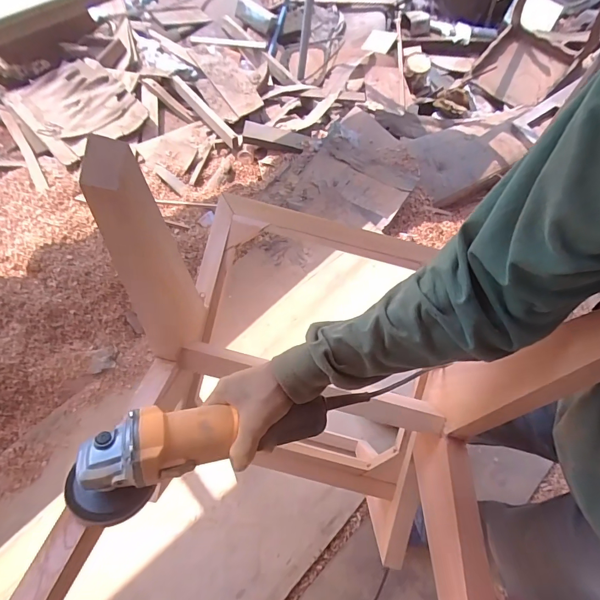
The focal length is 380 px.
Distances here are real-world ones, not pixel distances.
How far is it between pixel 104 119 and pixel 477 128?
5.877 feet

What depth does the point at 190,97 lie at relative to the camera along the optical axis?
188.0 cm

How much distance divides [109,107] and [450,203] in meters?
1.629

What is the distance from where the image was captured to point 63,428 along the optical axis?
1.091 metres

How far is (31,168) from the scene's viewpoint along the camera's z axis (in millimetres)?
1652

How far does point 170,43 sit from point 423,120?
138.7 centimetres

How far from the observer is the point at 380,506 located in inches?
28.11

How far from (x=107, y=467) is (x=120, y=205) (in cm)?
25.4

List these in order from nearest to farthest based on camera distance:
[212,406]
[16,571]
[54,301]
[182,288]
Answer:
[212,406] → [182,288] → [16,571] → [54,301]

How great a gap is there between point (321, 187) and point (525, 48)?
1602mm

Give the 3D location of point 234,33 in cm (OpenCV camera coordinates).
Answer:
(-36.2, -147.2, 211.9)

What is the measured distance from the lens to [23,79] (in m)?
1.778

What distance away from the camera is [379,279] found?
4.389ft

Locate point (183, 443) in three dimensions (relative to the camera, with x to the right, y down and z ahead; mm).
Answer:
(-118, 145, 389)

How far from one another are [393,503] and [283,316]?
0.704 m

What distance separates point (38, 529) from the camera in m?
1.000

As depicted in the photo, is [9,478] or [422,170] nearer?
[9,478]

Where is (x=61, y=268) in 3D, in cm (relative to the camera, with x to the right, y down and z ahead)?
(-77.9, -10.2, 125.6)

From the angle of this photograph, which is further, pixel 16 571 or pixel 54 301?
pixel 54 301

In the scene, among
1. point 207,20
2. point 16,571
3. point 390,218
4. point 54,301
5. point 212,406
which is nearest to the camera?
point 212,406

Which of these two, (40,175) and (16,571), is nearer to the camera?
(16,571)

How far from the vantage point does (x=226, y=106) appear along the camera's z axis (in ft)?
6.074

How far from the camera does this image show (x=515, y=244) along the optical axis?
0.295 meters
